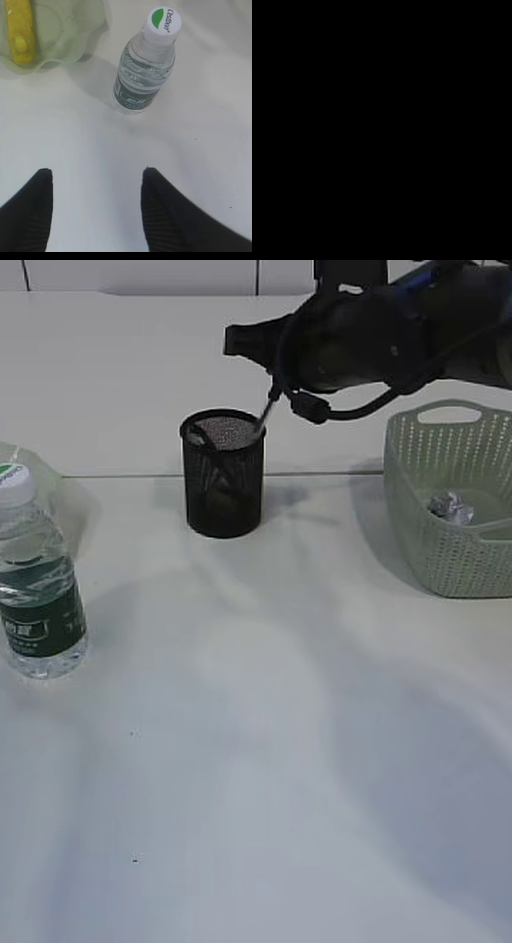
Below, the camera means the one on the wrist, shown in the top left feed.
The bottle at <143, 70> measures 5.6 cm across.
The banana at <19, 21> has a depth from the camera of 39.7 cm.
